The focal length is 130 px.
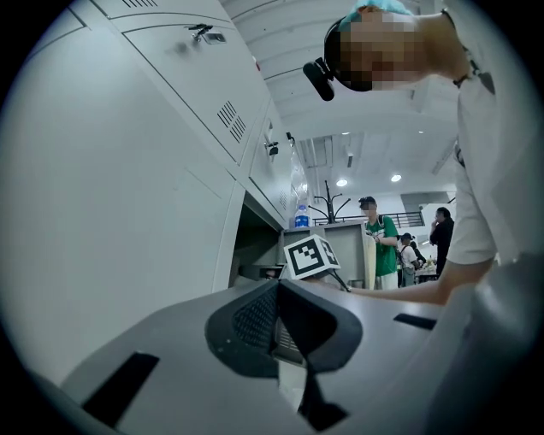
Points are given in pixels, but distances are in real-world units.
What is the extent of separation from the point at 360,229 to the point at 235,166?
0.330 meters

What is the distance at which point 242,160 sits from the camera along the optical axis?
0.224m

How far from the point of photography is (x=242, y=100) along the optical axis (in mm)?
222

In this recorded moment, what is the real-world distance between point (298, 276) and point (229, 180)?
0.611ft

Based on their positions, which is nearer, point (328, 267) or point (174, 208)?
point (174, 208)

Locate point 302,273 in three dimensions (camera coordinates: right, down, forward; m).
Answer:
(0.049, 0.090, 0.197)

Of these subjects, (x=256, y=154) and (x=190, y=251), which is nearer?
(x=190, y=251)

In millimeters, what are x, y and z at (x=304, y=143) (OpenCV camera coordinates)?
(1076, -2514, 3937)

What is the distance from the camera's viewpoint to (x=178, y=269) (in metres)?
0.104

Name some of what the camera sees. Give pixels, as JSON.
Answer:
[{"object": "water bottle", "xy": [300, 217]}]

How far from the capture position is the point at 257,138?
282 mm

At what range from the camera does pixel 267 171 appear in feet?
1.069

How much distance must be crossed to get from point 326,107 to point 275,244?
1574 millimetres

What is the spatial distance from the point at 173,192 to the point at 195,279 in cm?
9.3

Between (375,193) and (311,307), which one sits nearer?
(311,307)

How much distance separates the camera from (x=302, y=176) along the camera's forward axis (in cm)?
87.3

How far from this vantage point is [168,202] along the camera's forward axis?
3.95 inches

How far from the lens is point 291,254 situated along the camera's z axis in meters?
0.222
